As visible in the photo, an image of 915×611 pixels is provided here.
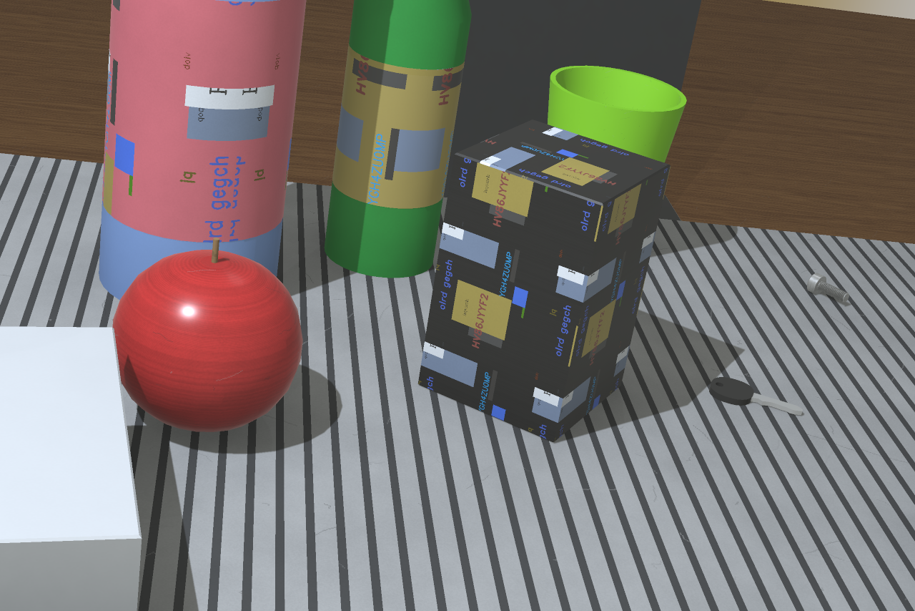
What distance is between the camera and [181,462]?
23.09 inches

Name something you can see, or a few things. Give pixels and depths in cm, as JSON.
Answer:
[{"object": "key", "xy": [745, 395], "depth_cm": 70.6}, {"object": "bolt", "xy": [821, 285], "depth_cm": 83.4}]

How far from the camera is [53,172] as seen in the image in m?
0.833

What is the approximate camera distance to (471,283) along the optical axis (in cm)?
64.0

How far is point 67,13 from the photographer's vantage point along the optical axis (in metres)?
3.772

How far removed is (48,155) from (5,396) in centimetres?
249.3

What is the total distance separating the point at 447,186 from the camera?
2885mm

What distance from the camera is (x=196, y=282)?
1.892 feet

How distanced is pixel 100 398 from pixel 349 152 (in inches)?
10.58

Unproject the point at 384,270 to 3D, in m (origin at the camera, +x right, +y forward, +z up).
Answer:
(-0.039, 0.770, 0.019)

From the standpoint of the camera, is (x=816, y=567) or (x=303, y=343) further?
(x=303, y=343)

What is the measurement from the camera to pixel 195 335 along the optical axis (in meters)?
0.567

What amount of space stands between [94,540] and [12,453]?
53 millimetres

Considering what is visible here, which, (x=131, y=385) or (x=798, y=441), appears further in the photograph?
(x=798, y=441)

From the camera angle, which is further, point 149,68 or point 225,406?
point 149,68

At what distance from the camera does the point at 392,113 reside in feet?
2.403

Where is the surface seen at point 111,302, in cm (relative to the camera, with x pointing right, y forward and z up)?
(-16.6, 70.1, 0.2)

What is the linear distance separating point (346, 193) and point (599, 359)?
179 mm
